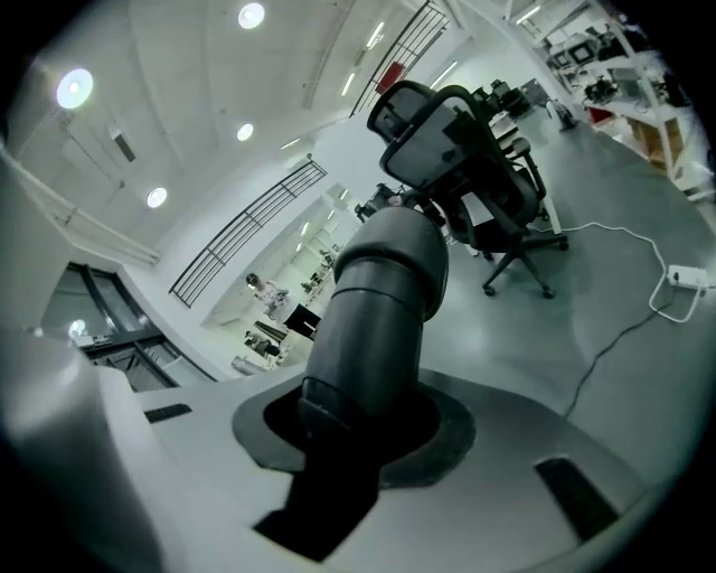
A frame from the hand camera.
larger camera distance the point at 358,174 or the point at 235,250: the point at 358,174
larger camera distance the point at 345,206 or the point at 260,241: the point at 345,206
the point at 225,147 depth value: 12.3 ft
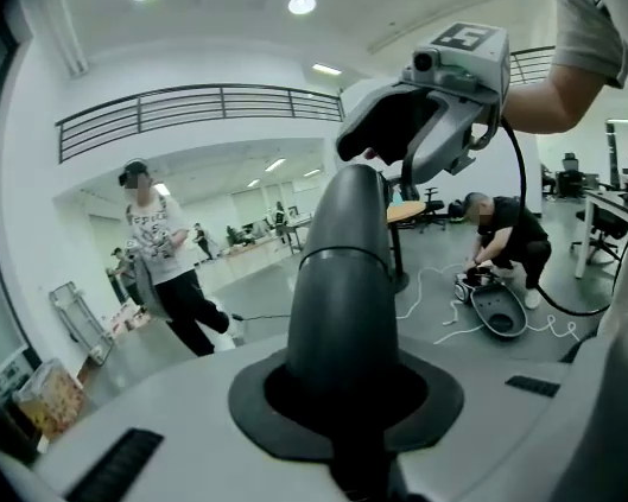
larger camera distance the point at 265,291 or the point at 430,326: the point at 265,291
larger camera distance the point at 198,134 or the point at 484,201: the point at 198,134
the point at 420,315 depth value: 4.0 ft
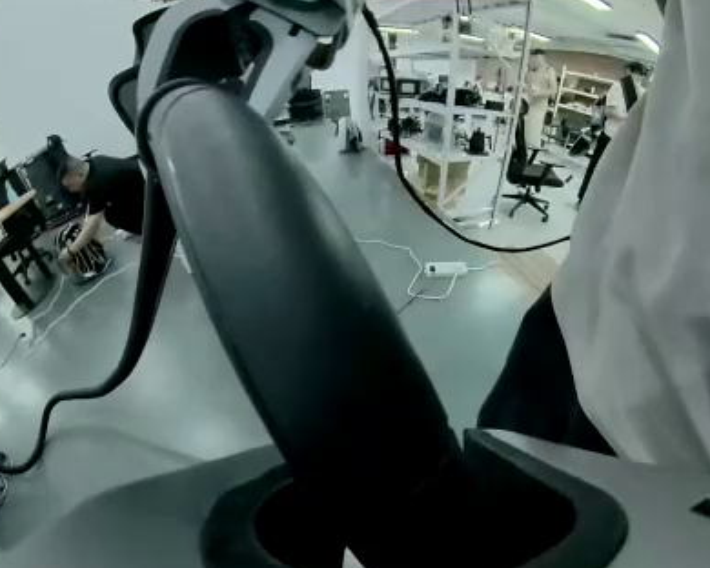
larger camera distance the point at 472,306 or the point at 463,346: the point at 472,306
larger camera distance the point at 368,71 or the point at 541,172: the point at 368,71
the point at 346,142 depth value: 11.4 ft
